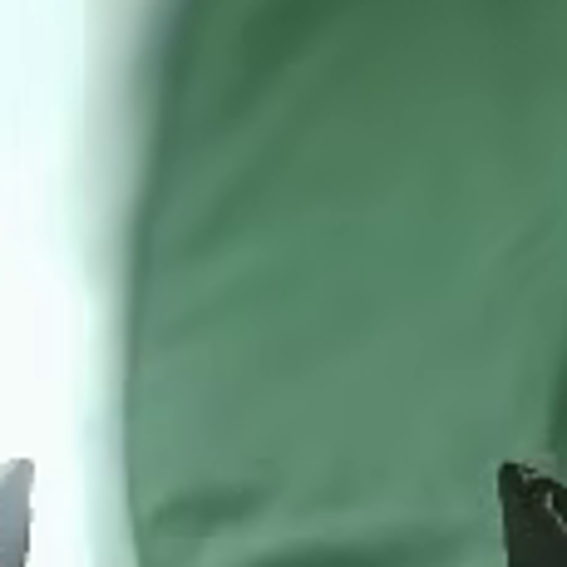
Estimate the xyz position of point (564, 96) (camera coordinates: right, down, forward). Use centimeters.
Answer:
(6.5, -4.3, 27.4)

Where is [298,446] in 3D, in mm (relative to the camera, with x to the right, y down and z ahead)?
(3, 38, 275)

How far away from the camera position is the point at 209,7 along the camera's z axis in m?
0.20

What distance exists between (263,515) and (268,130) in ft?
0.33

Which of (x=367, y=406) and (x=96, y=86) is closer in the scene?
(x=96, y=86)

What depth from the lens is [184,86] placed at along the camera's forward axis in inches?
8.23

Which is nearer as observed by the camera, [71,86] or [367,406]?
[71,86]

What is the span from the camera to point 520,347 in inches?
12.31

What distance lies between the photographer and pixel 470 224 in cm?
27.5

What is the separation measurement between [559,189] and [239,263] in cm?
9.5

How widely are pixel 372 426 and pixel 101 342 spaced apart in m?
0.09

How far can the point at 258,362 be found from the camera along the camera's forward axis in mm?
256

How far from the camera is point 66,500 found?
24.4 centimetres

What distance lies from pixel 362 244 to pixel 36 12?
95 millimetres

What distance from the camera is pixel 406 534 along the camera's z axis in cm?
32.5

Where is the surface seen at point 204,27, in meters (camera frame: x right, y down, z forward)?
(-0.014, -0.044, 0.206)

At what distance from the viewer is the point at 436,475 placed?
31.8 cm

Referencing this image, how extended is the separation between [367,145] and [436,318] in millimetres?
58

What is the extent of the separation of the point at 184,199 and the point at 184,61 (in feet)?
0.09

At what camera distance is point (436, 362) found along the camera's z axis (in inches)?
11.61
